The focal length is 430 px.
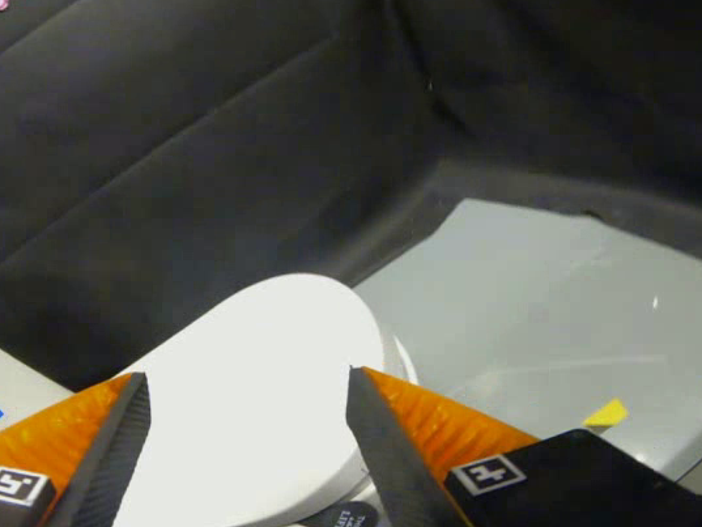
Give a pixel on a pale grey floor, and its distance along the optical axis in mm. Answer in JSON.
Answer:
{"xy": [577, 318], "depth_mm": 680}

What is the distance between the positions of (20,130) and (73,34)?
0.24 meters

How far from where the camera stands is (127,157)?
721 mm

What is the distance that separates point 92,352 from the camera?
936 millimetres

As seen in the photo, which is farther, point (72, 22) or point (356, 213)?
point (356, 213)

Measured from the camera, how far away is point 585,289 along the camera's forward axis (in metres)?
0.71

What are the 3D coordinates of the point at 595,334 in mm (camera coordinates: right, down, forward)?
(420, 149, 632)

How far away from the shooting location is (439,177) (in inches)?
42.18

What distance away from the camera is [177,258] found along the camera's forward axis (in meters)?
0.88

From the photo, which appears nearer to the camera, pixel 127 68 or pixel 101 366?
pixel 127 68

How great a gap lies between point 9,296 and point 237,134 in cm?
68.6

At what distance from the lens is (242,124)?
0.79 metres

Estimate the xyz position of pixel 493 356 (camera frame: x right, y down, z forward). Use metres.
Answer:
(0.264, 0.196, 0.738)

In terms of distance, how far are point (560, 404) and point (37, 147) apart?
1061mm

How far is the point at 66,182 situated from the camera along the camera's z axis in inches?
27.26

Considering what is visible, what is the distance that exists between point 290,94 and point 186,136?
0.23 m

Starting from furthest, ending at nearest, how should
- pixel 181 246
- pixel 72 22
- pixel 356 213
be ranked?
pixel 356 213 → pixel 181 246 → pixel 72 22

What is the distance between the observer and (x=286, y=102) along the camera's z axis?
2.619 ft
